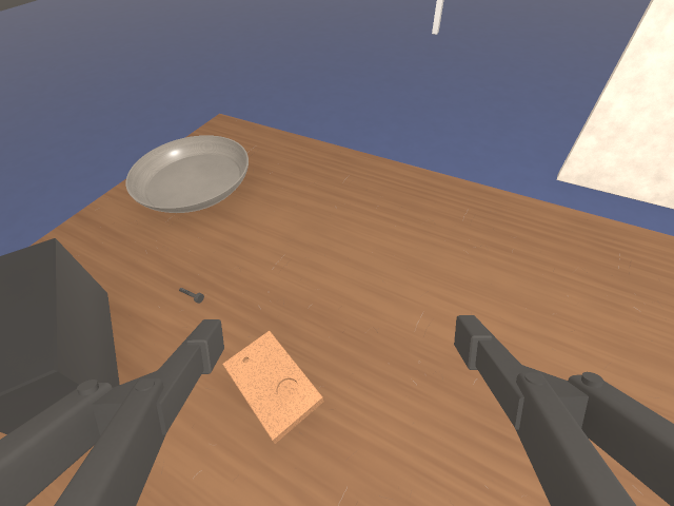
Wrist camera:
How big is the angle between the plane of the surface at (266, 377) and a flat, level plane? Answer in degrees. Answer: ~0 deg
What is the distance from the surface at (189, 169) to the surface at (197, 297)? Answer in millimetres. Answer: ~218mm
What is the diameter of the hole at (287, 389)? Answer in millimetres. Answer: ~17mm
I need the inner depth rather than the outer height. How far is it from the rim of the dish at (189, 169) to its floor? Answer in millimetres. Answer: ~20mm
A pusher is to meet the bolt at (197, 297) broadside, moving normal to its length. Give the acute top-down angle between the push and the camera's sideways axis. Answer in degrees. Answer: ~61 deg
